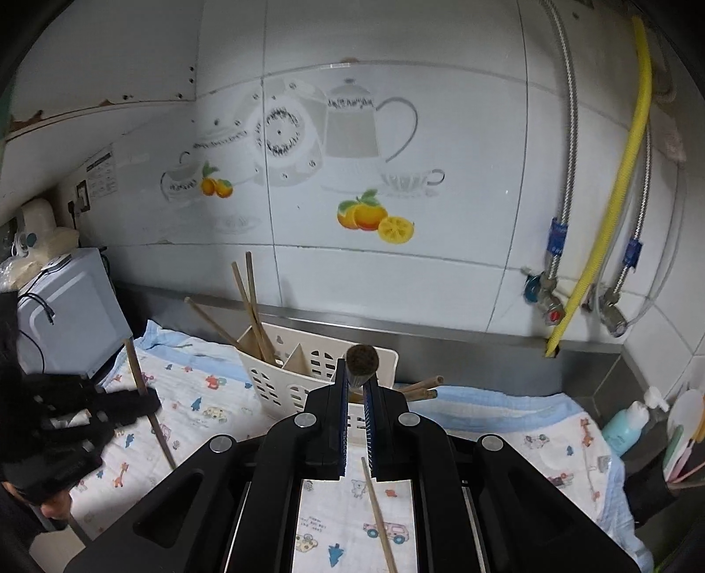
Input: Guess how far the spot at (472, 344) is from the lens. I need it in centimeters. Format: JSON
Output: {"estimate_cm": 37}
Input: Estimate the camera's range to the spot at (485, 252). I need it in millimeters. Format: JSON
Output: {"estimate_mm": 321}
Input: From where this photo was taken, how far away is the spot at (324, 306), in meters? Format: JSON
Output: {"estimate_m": 0.43}
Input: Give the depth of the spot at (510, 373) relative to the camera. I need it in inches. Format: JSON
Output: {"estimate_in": 15}
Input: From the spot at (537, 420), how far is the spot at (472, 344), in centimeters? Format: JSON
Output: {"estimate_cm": 19}
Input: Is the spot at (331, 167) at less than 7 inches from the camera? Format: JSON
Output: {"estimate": false}
